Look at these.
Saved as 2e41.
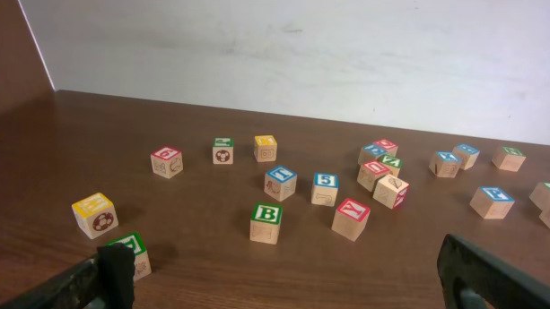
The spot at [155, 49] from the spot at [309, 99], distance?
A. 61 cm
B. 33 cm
B.
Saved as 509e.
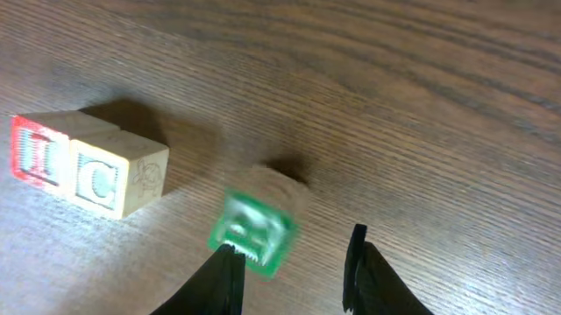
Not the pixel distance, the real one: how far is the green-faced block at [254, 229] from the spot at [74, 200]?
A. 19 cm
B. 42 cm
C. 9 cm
C.
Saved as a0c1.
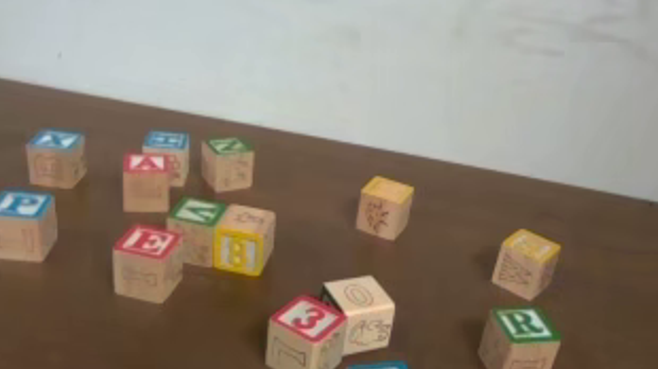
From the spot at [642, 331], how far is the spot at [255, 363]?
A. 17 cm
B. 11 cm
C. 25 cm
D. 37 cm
C.
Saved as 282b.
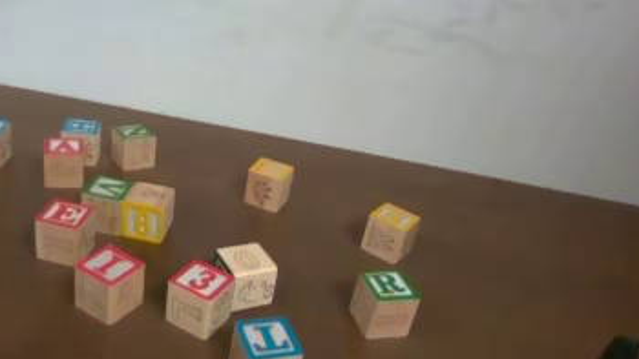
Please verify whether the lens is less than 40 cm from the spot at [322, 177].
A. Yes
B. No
B.
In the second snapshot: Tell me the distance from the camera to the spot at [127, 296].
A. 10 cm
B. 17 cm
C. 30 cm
B.
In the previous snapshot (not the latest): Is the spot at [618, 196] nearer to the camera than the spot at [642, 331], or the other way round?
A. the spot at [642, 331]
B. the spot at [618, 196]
A.
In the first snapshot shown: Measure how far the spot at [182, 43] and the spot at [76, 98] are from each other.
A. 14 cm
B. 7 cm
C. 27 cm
C.
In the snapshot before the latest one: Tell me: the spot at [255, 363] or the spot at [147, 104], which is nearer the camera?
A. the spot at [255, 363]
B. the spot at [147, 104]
A.
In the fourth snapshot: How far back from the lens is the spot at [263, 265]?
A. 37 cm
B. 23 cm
A.
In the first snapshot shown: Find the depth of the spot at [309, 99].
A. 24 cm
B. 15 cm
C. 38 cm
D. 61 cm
D.
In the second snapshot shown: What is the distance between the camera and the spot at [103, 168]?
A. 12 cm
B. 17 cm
A.
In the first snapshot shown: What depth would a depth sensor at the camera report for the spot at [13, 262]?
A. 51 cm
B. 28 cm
B.
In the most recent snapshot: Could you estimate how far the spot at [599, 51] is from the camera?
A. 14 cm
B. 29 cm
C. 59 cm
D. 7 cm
C.
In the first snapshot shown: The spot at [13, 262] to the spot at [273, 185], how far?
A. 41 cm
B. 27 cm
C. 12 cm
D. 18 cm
B.
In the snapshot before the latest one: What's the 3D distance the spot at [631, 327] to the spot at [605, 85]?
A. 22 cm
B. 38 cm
A.
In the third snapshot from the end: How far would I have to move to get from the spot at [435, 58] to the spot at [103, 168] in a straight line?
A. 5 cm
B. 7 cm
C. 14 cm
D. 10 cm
C.
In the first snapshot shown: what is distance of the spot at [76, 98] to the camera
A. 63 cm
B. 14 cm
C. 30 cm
A.
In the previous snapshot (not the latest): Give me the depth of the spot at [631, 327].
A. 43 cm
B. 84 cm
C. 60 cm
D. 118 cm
A.
